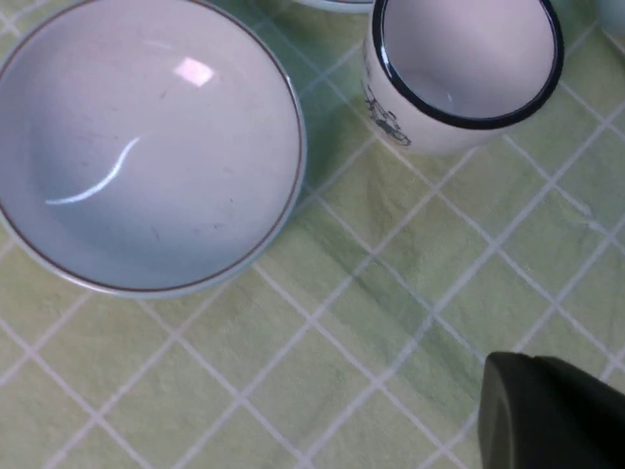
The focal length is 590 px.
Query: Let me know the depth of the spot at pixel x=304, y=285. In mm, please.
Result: 274 mm
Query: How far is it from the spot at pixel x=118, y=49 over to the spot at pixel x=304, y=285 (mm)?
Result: 142 mm
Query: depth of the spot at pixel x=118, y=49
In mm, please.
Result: 280 mm
